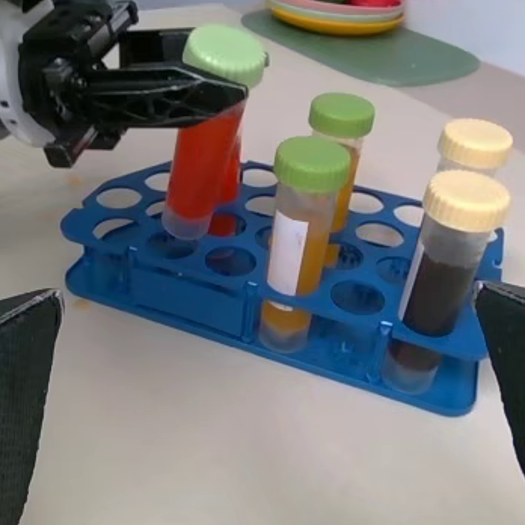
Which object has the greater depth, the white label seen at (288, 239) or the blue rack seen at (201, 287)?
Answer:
blue rack
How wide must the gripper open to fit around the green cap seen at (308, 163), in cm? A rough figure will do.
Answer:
3
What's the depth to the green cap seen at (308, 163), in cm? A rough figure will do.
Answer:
25
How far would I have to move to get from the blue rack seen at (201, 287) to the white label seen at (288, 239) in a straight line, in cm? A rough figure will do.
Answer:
7
